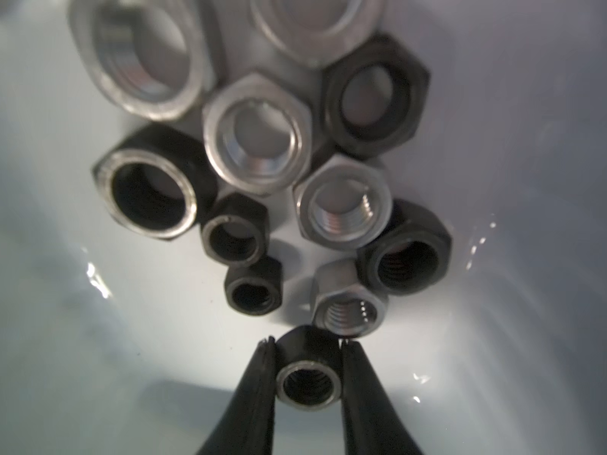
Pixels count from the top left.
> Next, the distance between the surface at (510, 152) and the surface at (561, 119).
0.4 in
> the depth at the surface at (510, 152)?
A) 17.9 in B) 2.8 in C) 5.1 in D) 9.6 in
B) 2.8 in
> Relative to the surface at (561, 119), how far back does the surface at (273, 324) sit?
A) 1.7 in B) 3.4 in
A) 1.7 in
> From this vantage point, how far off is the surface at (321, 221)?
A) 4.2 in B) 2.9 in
B) 2.9 in
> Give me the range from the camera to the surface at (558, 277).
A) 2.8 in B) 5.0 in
A) 2.8 in
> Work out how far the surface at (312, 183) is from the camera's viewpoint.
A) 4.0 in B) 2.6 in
B) 2.6 in
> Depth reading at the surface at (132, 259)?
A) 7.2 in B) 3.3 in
B) 3.3 in
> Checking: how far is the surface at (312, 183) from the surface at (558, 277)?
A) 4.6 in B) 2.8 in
B) 2.8 in
